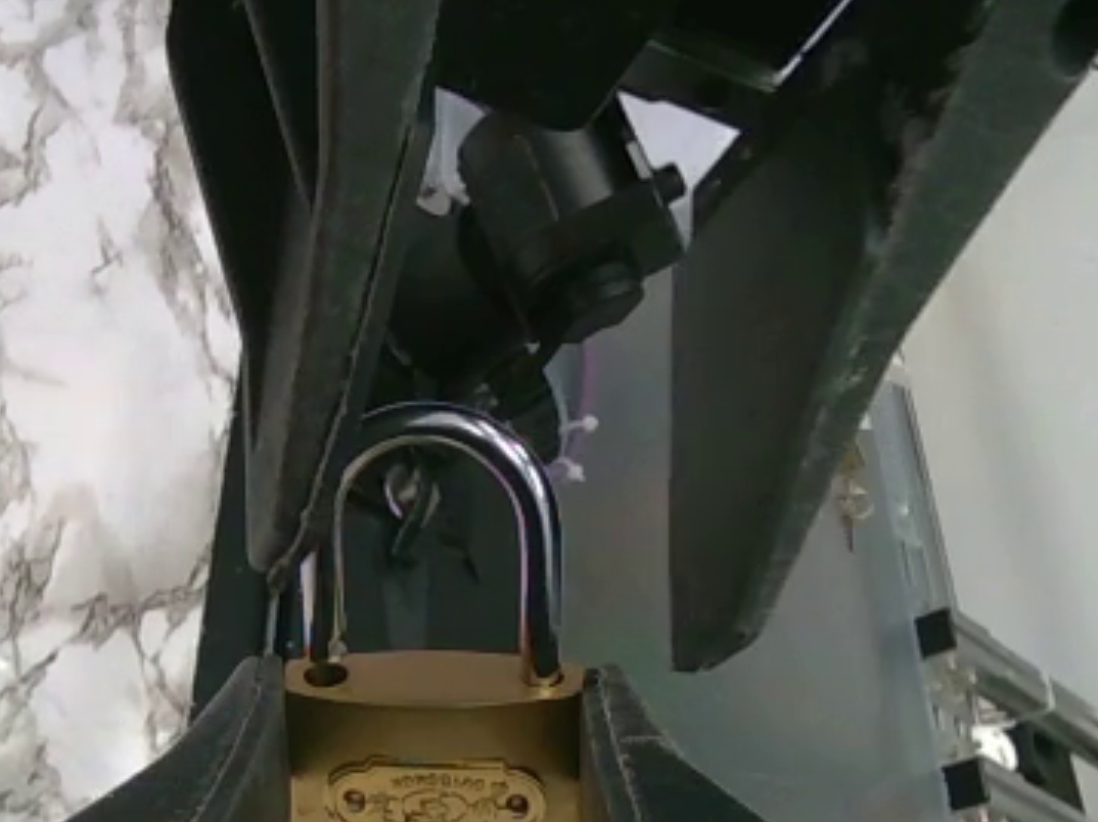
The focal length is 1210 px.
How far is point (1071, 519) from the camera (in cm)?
248.9
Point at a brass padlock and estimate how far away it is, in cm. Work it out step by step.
Pixel: (437, 759)
Edge pixels: (311, 657), (559, 657)
Apparent size = 559 - 311 = 248 px
Real size ≈ 3.0 cm
Depth = focal length * real size / apparent size = 1210 * 3.0 / 248 = 14.6 cm
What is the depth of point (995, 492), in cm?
263.3
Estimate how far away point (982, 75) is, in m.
0.120
